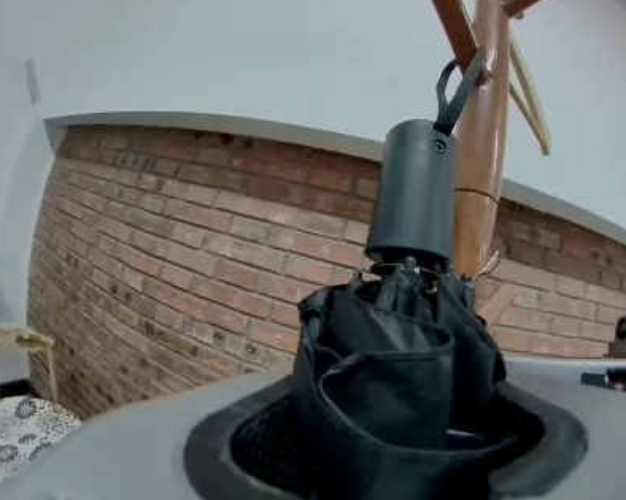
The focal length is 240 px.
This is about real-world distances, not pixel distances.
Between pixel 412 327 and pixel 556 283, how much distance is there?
70.7 centimetres

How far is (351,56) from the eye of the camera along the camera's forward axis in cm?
47.6

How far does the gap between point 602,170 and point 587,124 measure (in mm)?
136

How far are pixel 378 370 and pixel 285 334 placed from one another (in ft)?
1.798

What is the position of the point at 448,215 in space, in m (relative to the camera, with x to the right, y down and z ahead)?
(0.058, -0.016, 0.092)

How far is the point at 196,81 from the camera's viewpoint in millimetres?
575

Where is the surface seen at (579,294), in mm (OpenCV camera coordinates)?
(729, 136, 399)

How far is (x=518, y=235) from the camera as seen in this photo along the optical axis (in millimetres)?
467

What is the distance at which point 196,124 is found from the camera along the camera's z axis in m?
0.628

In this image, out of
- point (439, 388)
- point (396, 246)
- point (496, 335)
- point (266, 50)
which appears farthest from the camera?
point (266, 50)

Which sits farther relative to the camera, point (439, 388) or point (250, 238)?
point (250, 238)

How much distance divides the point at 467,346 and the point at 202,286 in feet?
2.234

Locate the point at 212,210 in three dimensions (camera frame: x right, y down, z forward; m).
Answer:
(-0.279, -0.106, 0.669)

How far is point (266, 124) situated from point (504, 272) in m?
0.681

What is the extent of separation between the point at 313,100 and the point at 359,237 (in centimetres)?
32.8

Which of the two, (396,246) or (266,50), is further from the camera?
(266,50)

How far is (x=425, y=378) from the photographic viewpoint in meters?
0.066

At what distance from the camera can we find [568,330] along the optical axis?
400 mm

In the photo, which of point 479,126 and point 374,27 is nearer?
point 479,126

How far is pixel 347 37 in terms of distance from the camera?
0.486m

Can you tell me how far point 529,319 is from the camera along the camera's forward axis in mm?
439

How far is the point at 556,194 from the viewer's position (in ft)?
1.095

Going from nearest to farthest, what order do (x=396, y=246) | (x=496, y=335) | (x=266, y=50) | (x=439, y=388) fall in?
(x=439, y=388) → (x=396, y=246) → (x=496, y=335) → (x=266, y=50)
